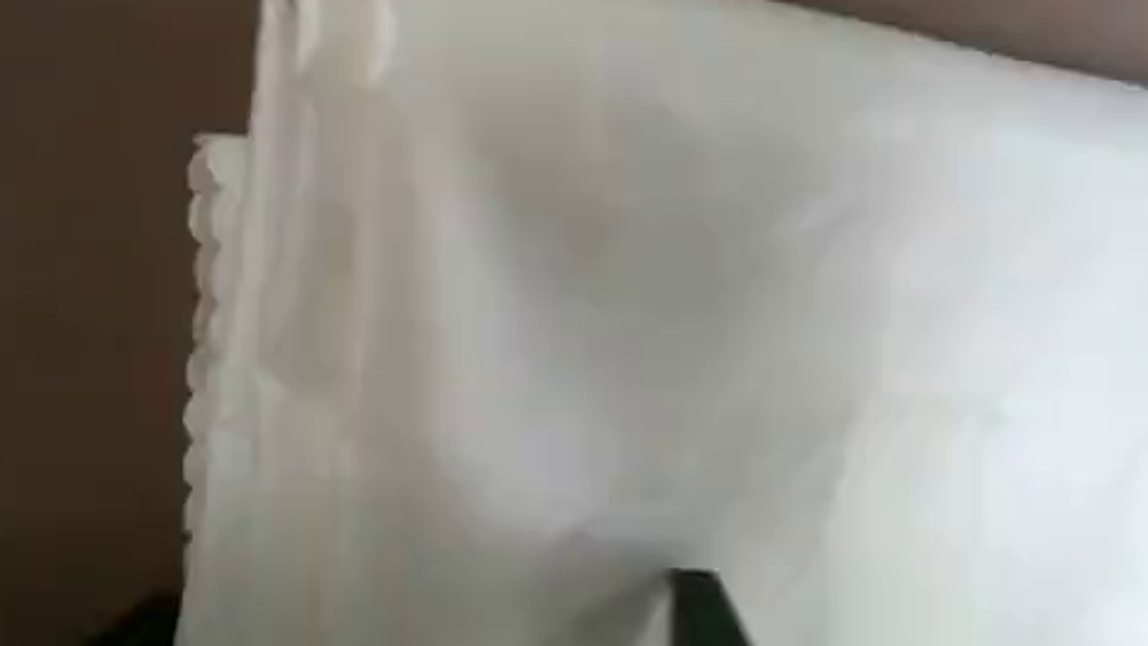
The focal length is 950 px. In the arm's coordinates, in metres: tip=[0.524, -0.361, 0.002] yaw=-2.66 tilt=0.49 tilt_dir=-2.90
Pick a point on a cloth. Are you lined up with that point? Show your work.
Cloth: at (612, 274)
Going straight down, the gripper lands at: (439, 595)
Error right in the image ≈ 0.019 m
Error up in the image ≈ 0.056 m
Image right, in the arm's axes = (cos(yaw), sin(yaw)) = (cos(-2.66), sin(-2.66)) = (-0.886, -0.463)
Image up, in the arm's axes = (-sin(yaw), cos(yaw)) = (0.463, -0.886)
Move = error right × image right + error up × image up = 0.019 × (-0.886, -0.463) + 0.056 × (0.463, -0.886) = (0.009, -0.058) m
Target = tip + move = (0.524, -0.361) + (0.009, -0.058) = (0.533, -0.419) m
Distance to move = √(0.009² + (-0.058)²) = 0.059 m
Lined up (within 0.02 m)? 0.059 ≥ 0.02, so no
